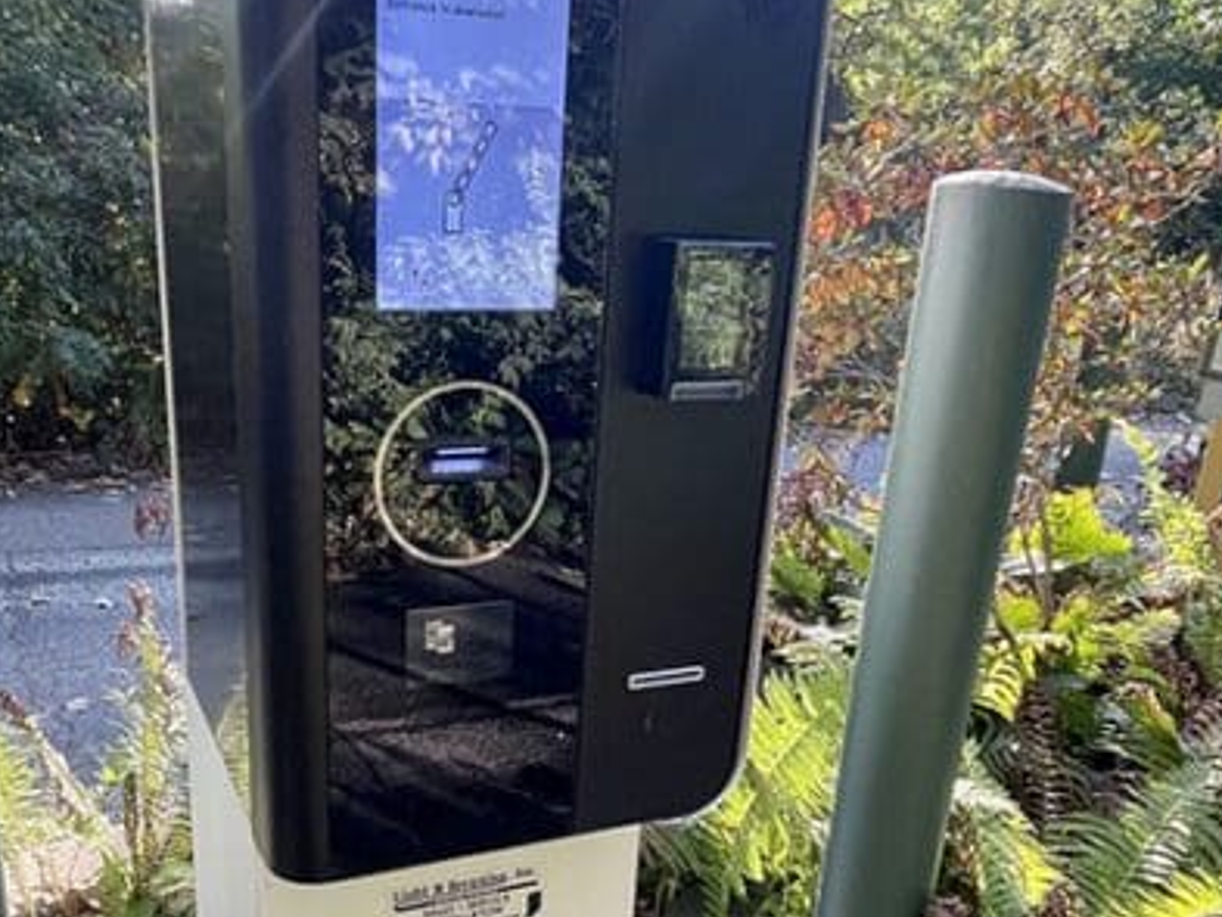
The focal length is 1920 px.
I'd like the distance from the camera to the green bollard @ (915, 694). In feet, please.
5.6 feet
camera to pixel (542, 657) distance pls
In feet, please.
5.0 feet
Next, the distance between pixel (741, 414) and the green bollard @ (915, 694). In feet, please.
1.2 feet
Quick one: depth of pixel (657, 526)? In feet, please.
4.9 feet
Depth of the bollard cap @ (999, 184) from the viewer? In feet, please.
5.1 feet
Is pixel (259, 7) in front of pixel (741, 414), as seen from the camera?
yes
